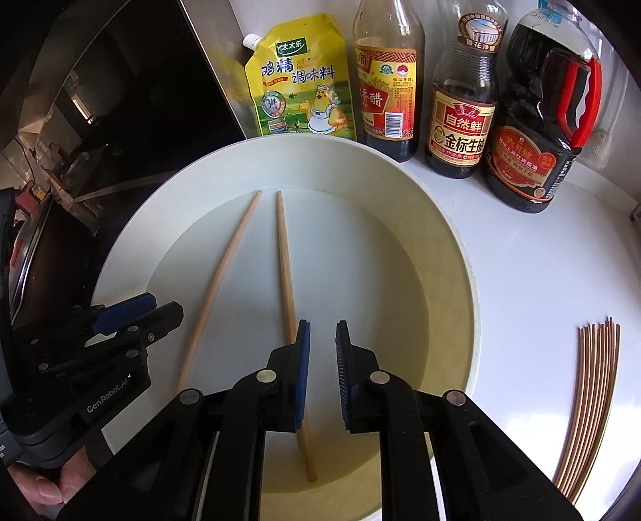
Along the camera's viewing axis, the yellow pouch at column 301, row 80 is 0.219 metres out.
The camera depth at the surface at column 513, row 256 is 0.181 metres.
The camera sees the white counter at column 529, row 257 at a depth of 0.177 metres.
The distance of the surface at column 272, row 129 from the yellow pouch at column 301, row 80 is about 0.075 metres.
In this image, the depth of the surface at column 337, row 414 is roughly 0.138 metres.
From where the picture was taken, the surface at column 474, row 219 is about 0.206 metres away.
